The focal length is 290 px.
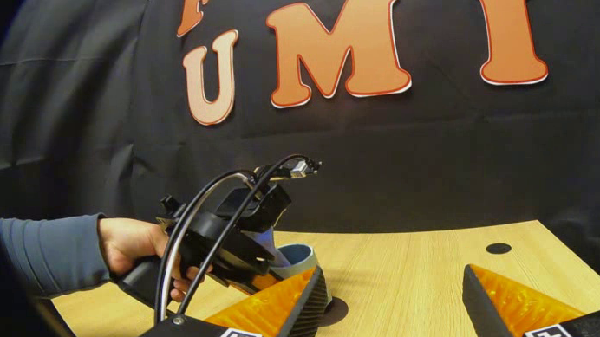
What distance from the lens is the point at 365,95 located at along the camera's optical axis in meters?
0.567

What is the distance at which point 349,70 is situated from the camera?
0.570 meters

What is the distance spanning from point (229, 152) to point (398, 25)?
60.2 cm

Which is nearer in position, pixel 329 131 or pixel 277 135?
pixel 329 131

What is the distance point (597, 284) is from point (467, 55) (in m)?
0.533

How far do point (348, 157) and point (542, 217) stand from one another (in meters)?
0.478

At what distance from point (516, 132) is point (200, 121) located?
884mm

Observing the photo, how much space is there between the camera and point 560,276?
9.68 inches

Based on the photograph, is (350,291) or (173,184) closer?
(350,291)

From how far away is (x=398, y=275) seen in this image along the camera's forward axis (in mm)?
419

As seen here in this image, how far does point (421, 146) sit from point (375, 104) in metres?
0.144

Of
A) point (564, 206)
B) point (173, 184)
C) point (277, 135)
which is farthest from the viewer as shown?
point (173, 184)

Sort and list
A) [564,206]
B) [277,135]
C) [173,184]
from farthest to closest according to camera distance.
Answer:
[173,184] > [277,135] > [564,206]

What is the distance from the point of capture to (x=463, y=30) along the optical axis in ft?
1.378

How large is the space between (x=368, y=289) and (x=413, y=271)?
9.0 cm

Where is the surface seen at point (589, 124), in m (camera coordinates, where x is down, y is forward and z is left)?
(-0.094, 0.318, -0.559)

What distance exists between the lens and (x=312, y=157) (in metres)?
0.676

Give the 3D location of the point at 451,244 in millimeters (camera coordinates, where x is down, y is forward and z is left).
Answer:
(180, 472, -287)

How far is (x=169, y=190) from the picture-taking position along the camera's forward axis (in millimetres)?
1024

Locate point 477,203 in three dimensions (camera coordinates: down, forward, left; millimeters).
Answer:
(92, 502, -371)

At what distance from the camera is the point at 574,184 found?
0.367m

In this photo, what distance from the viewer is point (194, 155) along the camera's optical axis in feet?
3.014

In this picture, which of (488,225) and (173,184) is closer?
(488,225)
